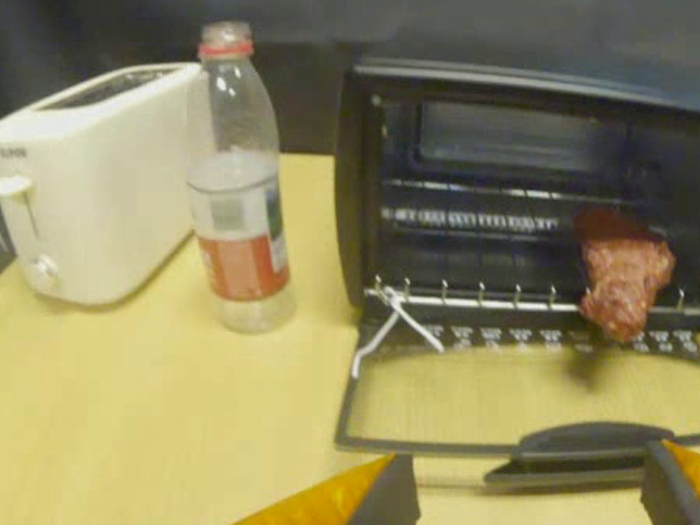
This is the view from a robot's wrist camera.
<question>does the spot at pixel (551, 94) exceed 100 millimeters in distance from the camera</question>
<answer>Yes</answer>
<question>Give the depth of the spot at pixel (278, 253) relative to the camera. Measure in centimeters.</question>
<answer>The camera is 35.2 centimeters from the spot at pixel (278, 253).</answer>
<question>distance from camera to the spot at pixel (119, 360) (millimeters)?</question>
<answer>Its depth is about 354 millimeters.</answer>
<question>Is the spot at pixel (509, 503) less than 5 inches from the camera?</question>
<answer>No</answer>
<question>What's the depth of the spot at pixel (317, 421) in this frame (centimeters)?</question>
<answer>It's roughly 30.2 centimeters from the lens.</answer>
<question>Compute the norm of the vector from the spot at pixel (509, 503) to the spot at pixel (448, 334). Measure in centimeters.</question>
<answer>Best guess: 14.8 centimeters.</answer>
